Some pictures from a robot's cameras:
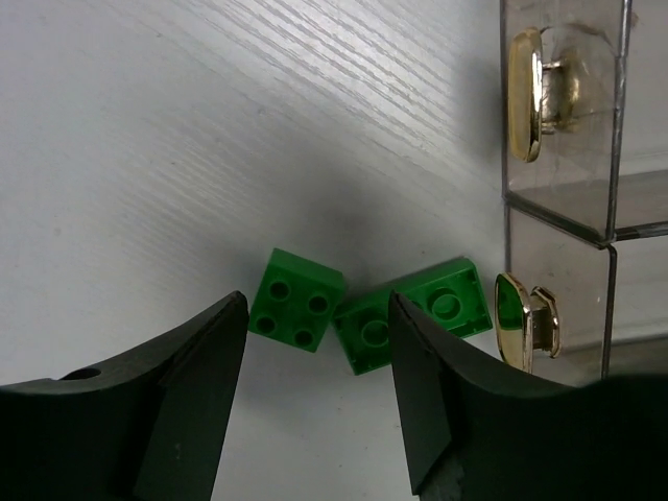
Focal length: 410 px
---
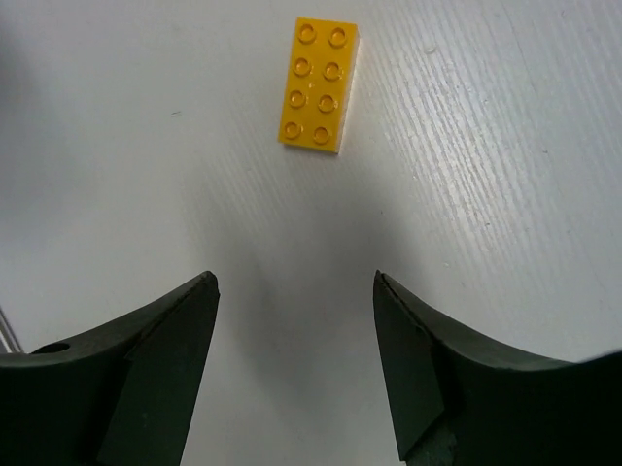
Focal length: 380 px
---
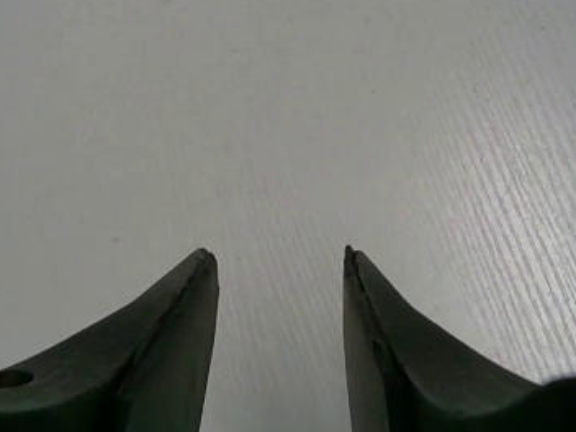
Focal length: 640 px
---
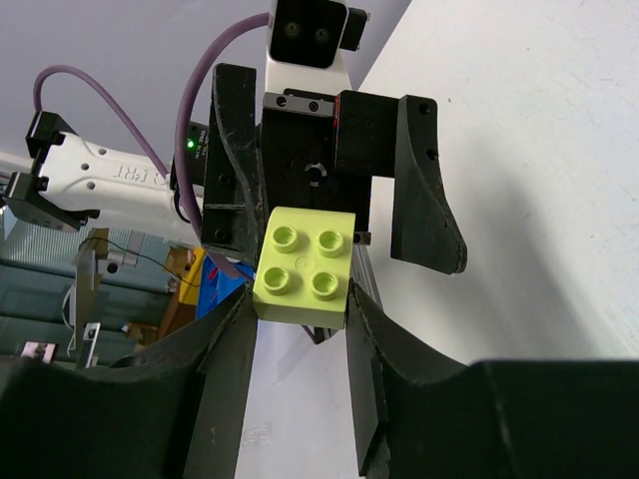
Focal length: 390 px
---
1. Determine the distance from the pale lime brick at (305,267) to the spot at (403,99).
Roughly 152 mm.
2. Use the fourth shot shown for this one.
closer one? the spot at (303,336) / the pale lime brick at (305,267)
The pale lime brick at (305,267) is closer to the camera.
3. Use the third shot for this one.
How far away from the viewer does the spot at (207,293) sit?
140 mm, roughly.
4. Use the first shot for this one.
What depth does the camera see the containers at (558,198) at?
The camera is 127 mm from the containers at (558,198).
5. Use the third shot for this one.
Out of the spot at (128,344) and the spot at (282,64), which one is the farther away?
The more distant is the spot at (282,64).
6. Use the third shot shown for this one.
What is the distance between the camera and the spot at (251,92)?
Looks like 349 mm.
